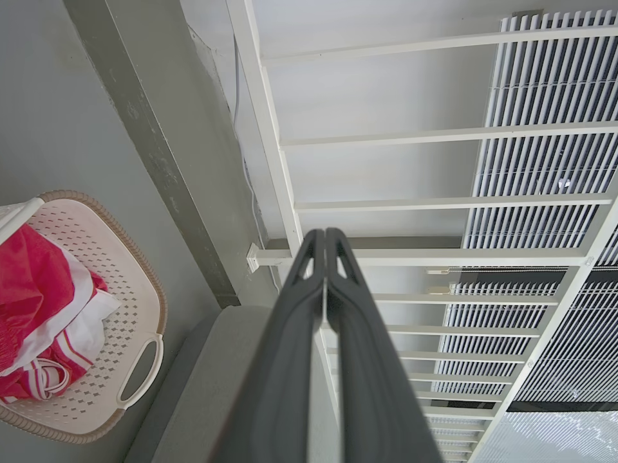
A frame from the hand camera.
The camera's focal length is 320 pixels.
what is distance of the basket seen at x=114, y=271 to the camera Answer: about 48.7 cm
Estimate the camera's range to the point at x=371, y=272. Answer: about 123.0 cm
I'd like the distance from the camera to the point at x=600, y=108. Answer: about 65.3 cm
